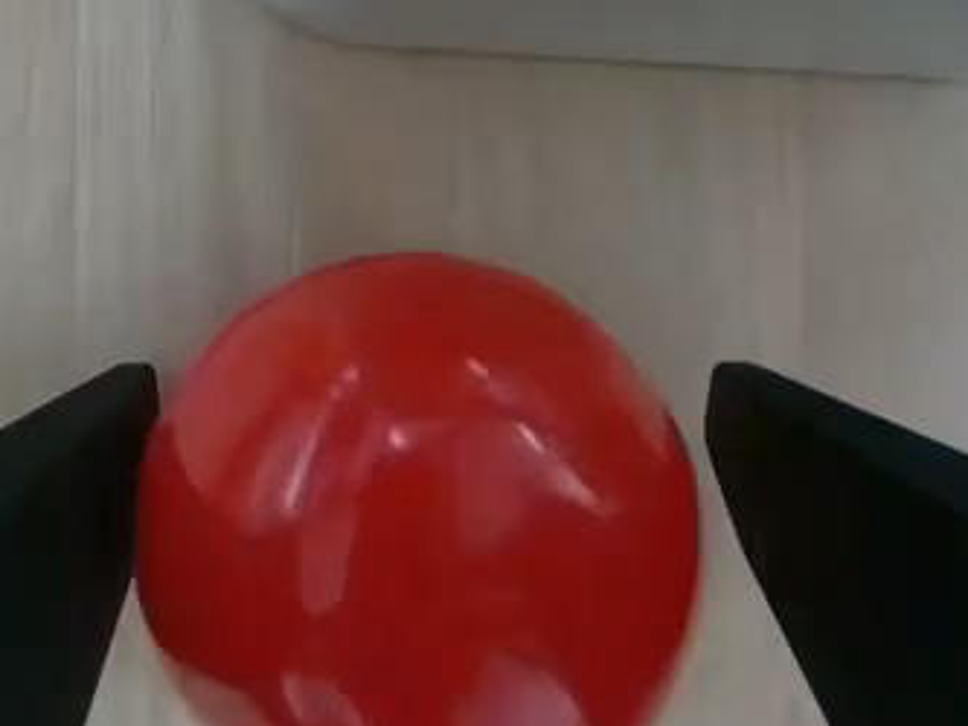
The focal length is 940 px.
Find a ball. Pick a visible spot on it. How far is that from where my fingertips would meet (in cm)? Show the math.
Where the fingertips would meet: pixel (443, 414), depth ≈ 11.0 cm
Ball: pixel (417, 547), depth ≈ 8.0 cm
Ahead = object depth − fingertip depth = 8.0 − 11.0 = -3.0 cm
Right of the fingertips ≈ -0.5 cm
Down from the fingertips ≈ 0.6 cm
Total distance = √(ahead² + right² + down²) = √((-3.0)² + (-0.5)² + 0.6²) = 3.1 cm
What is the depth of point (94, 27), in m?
0.11
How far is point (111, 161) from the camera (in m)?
0.11
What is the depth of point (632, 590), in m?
0.08
